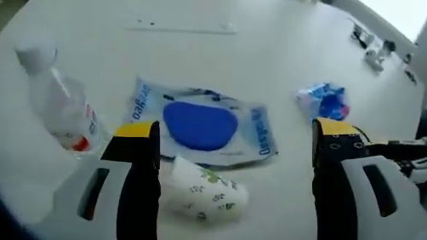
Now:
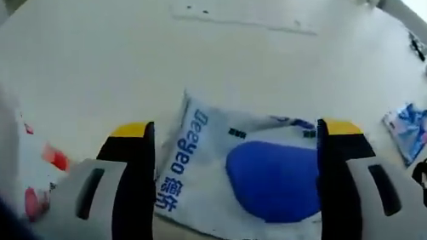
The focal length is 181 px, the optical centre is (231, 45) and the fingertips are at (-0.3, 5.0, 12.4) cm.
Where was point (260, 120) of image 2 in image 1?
[182, 90]
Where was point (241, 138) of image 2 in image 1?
[171, 100]
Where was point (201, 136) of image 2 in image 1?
[147, 98]
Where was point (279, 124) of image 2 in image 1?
[195, 93]
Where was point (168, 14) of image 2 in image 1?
[122, 27]
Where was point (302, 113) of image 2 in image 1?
[214, 87]
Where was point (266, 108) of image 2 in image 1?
[189, 84]
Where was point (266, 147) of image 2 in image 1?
[187, 105]
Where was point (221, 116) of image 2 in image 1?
[158, 88]
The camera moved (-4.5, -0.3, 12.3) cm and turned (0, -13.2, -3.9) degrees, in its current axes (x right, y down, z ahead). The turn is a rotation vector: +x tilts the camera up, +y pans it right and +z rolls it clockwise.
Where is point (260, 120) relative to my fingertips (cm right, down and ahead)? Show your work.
In image 1: (182, 90)
Lens distortion: too large to triangulate
Depth ~ 16.3 cm
Right of the camera ~ 2.9 cm
Down from the camera ~ 7.2 cm
From the fingertips = (right, down, depth) - fingertips = (2.9, 7.2, 16.3) - (-0.3, 5.0, 12.4) = (3.2, 2.2, 3.9) cm
Between the fingers? no
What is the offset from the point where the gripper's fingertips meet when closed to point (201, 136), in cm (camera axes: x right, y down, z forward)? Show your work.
In image 1: (147, 98)
Lens distortion: large, but it has little effect on this depth
Corrected for the turn = (147, 98) rotated by (0, 13.2, 3.9) degrees = (190, 90)
Parallax in y = 90 - 136 = -46 px
Pixels from centre = 90 - 45 = 45 px
Depth = (focal length * move down - pixels from centre * move ahead) / parallax = (181 * (-0.3) - 45 * 12.3) / (-46) = (-54.3 - 553.5) / (-46) = -607.8 / (-46) = 13.2 cm
Right of the camera ~ -2.4 cm
Down from the camera ~ 7.3 cm
From the fingertips = (right, down, depth) - fingertips = (-2.4, 7.3, 13.2) - (-0.3, 5.0, 12.4) = (-2.1, 2.3, 0.8) cm
Between the fingers? no
